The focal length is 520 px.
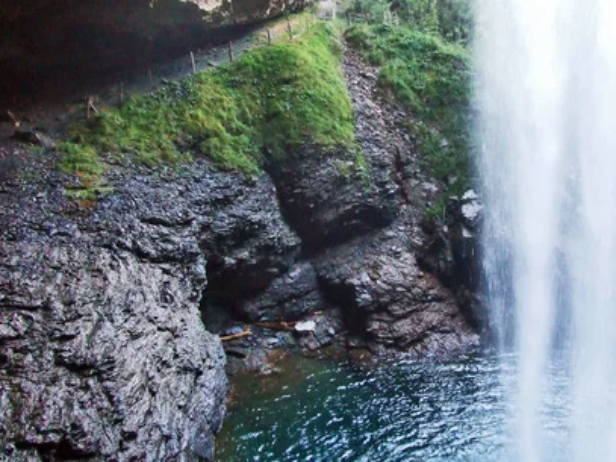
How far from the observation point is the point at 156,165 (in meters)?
14.4

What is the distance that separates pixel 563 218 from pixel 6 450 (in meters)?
16.0

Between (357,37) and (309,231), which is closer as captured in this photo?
(309,231)

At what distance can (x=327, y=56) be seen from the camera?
18775mm

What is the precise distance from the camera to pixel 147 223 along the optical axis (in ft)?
43.4

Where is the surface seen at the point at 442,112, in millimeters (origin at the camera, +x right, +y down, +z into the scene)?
(4802, -4166, 18446)

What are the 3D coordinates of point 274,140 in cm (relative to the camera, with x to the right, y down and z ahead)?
(-95, -270, 1611)

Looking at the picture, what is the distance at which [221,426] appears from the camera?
1174 centimetres

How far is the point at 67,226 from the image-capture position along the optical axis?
1226 cm

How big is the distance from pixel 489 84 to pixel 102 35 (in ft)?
41.4

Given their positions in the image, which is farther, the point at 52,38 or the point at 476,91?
the point at 476,91

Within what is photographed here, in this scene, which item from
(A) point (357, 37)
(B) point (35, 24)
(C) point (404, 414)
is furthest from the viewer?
(A) point (357, 37)

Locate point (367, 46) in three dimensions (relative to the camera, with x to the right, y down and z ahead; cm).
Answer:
(227, -691, 2000)

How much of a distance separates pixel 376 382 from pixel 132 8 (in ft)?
38.2

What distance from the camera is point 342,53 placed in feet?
64.5

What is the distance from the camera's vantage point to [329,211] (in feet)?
53.0

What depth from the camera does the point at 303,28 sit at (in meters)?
19.6

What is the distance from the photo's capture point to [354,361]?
14771 millimetres

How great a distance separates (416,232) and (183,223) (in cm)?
746

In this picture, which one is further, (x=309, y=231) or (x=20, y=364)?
(x=309, y=231)

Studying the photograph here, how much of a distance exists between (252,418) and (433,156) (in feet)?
34.6

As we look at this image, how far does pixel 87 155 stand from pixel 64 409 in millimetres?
7356

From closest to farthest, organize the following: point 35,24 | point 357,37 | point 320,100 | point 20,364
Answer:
point 20,364 < point 35,24 < point 320,100 < point 357,37
